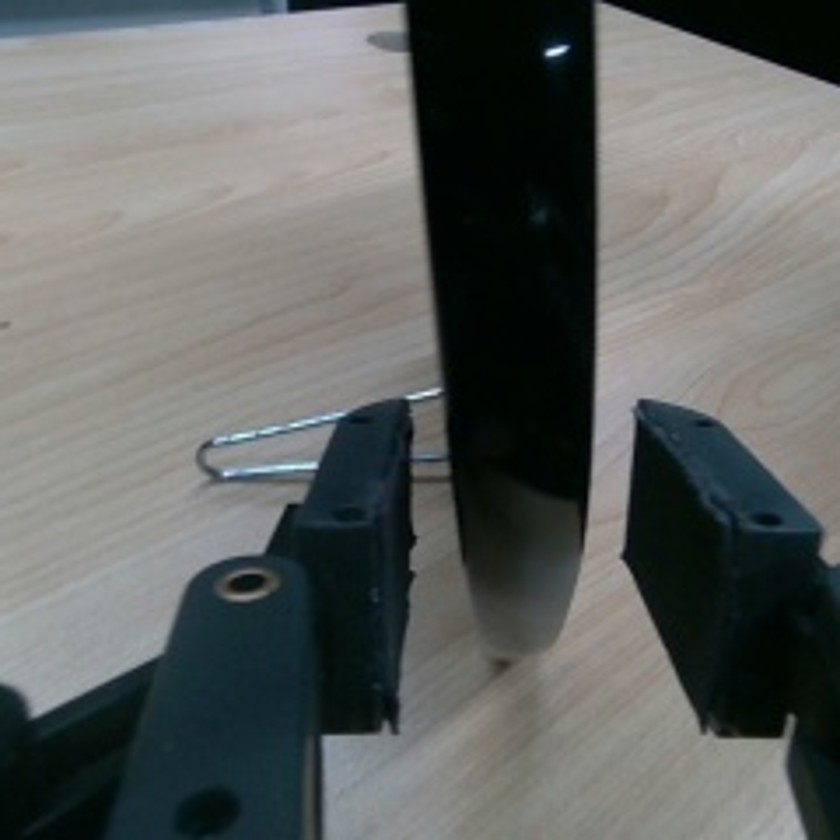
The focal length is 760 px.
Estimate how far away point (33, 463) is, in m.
0.201
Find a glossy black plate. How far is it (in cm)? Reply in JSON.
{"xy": [502, 54], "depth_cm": 6.8}
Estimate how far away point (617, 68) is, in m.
0.527
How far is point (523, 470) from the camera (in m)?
0.087
